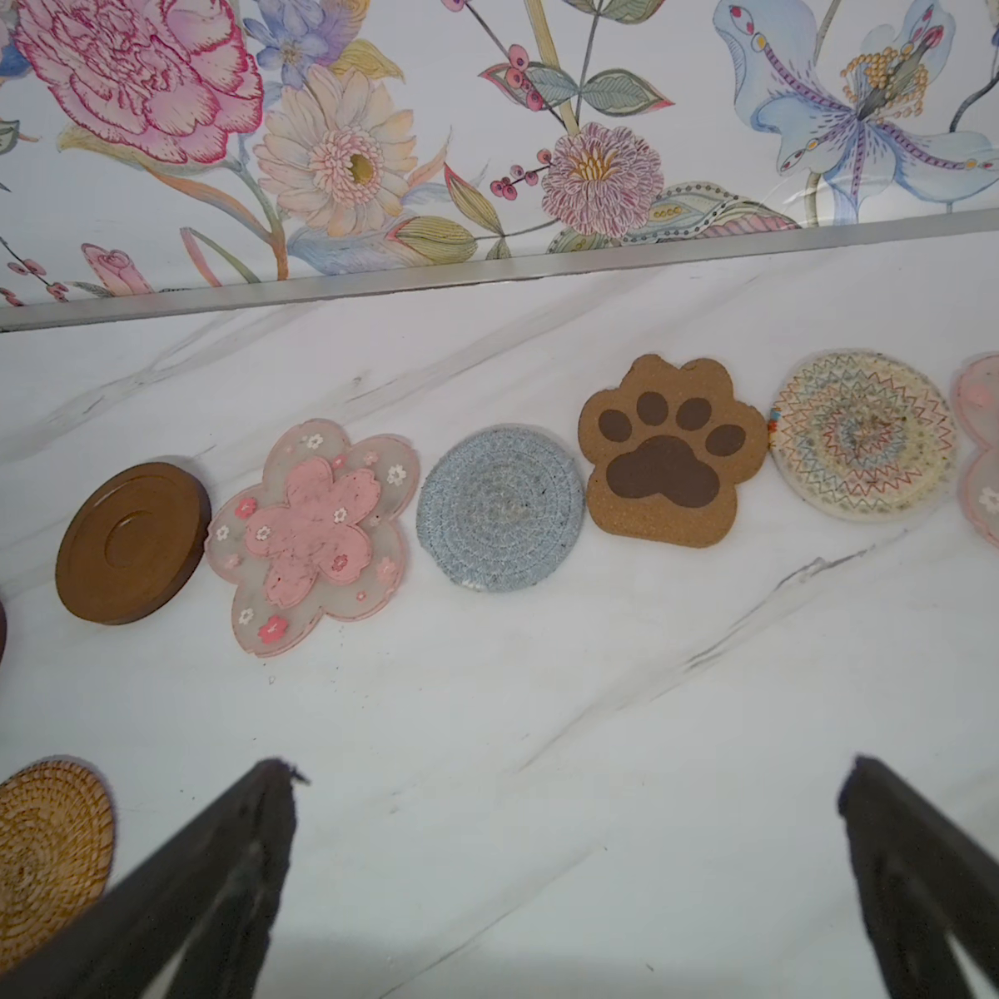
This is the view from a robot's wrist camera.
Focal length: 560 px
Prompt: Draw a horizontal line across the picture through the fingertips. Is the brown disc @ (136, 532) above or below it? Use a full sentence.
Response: In the picture, the brown disc @ (136, 532) is above the fingertips.

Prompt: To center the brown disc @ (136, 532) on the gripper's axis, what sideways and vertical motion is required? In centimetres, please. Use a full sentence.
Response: In the gripper's own frame, pointing the fingers straight at the brown disc @ (136, 532) calls for a shift of 29.6 centimeters to the left and 12.5 centimeters down.

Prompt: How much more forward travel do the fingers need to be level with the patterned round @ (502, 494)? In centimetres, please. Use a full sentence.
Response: The approach depth from the fingertips to the patterned round @ (502, 494) is about 25.2 centimeters.

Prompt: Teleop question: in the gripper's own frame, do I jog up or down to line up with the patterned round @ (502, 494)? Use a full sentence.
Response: In the gripper frame, the vertical direction toward the patterned round @ (502, 494) is down.

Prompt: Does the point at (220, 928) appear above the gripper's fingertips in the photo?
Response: No.

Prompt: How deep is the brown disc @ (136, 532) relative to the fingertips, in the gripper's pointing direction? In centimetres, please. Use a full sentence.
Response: To be level with the brown disc @ (136, 532), the gripper must still advance 27.5 centimeters.

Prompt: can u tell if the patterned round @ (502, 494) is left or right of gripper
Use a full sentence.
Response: To grasp the patterned round @ (502, 494), the jaws have to slide left.

